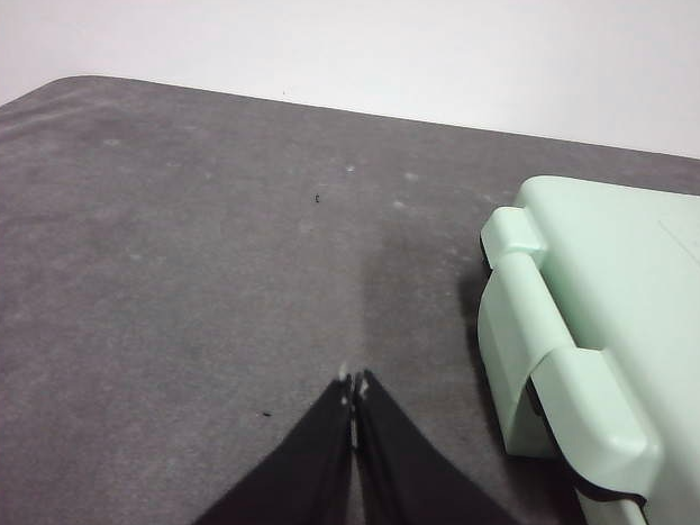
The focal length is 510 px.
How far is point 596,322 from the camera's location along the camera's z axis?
0.21 metres

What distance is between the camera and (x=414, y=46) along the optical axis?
0.65 meters

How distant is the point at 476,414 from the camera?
0.27 meters

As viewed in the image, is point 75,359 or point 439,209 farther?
point 439,209

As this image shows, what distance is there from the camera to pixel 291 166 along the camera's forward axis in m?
0.51

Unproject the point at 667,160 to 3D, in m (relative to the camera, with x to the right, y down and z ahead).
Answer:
(0.432, -0.139, 0.693)

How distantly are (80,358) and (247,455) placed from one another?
0.354 feet

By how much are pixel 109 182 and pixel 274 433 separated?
0.960 feet

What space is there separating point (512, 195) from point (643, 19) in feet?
1.01

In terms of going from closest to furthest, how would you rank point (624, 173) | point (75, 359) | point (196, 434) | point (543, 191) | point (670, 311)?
point (670, 311), point (196, 434), point (75, 359), point (543, 191), point (624, 173)

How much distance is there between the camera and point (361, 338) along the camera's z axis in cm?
30.9

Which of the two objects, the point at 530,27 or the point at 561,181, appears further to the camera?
the point at 530,27

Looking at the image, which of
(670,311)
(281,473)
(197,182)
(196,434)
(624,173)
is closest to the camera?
(281,473)

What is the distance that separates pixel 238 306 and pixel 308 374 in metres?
0.07

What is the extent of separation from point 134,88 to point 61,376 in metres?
0.50

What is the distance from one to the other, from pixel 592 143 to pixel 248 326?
23.63 inches

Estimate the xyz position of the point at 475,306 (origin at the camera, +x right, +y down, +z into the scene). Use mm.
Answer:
(87, 30, 352)

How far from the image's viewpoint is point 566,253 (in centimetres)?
25.7

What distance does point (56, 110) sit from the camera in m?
0.56

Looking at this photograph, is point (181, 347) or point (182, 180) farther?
point (182, 180)

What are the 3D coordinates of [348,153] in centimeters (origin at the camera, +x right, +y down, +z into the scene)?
(-0.1, -12.0, 56.4)

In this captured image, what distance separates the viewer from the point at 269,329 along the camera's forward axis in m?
0.31

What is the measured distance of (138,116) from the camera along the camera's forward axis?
57.2 centimetres
